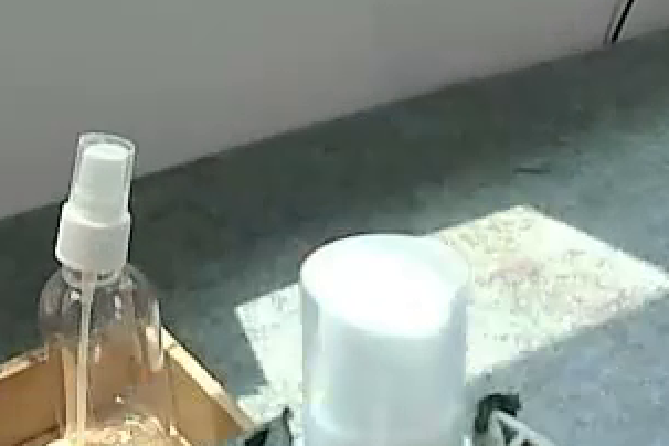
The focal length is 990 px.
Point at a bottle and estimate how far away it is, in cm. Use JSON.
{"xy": [100, 319], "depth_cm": 33.5}
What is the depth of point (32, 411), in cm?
39.0
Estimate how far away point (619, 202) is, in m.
0.549
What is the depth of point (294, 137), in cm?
57.9
